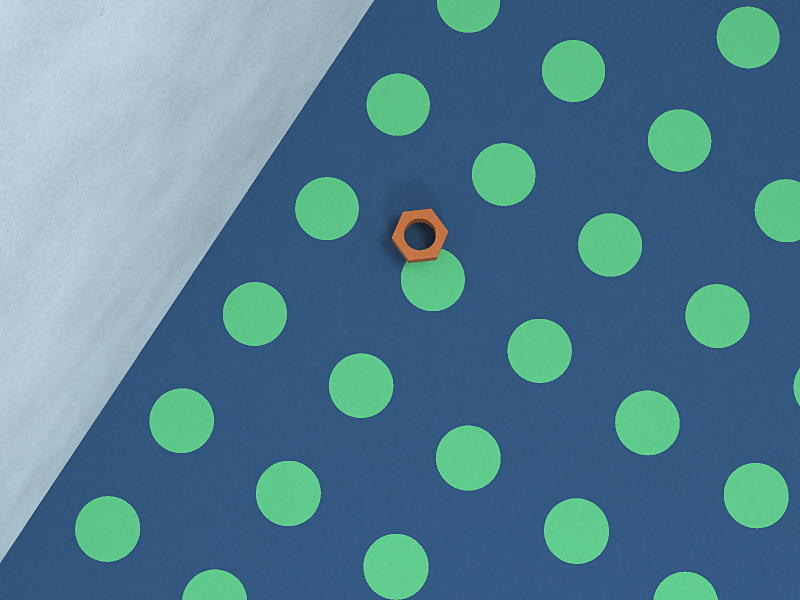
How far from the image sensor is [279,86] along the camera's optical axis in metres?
0.356

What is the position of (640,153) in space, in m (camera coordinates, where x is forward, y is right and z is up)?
(0.397, 0.064, 0.039)

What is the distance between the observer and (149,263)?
340 millimetres

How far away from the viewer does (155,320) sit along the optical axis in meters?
0.385

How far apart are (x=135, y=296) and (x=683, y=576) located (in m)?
0.159

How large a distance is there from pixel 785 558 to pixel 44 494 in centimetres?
19.3

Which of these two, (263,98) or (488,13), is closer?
(263,98)

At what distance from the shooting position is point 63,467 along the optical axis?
38.9 cm

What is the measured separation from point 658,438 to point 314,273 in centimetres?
10.0

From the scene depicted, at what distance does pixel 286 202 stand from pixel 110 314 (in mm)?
76

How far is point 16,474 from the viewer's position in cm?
34.3

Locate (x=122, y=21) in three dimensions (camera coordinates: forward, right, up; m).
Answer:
(0.226, -0.042, 0.042)

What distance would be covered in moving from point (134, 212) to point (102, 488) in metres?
0.113

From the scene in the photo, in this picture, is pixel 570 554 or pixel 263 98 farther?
pixel 570 554

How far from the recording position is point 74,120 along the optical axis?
0.233m

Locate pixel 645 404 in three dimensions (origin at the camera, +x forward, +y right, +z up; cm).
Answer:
(39.1, 6.4, -2.7)

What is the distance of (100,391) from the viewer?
37.5cm

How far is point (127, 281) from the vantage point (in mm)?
331

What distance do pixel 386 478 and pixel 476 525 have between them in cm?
2.6

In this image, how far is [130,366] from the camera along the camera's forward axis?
391 mm
